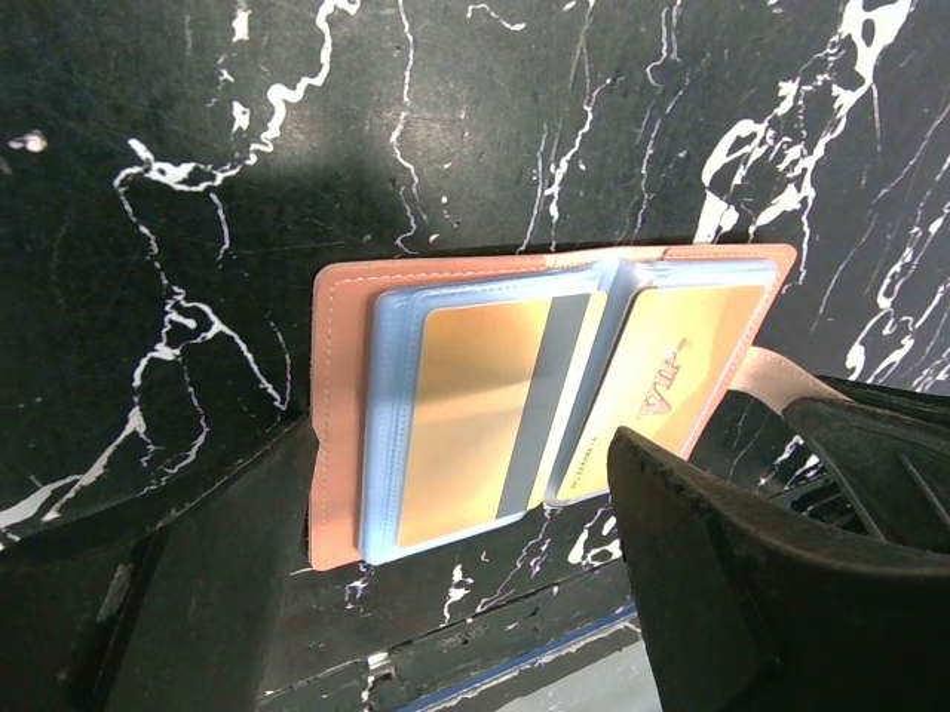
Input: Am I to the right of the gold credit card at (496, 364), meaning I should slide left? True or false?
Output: false
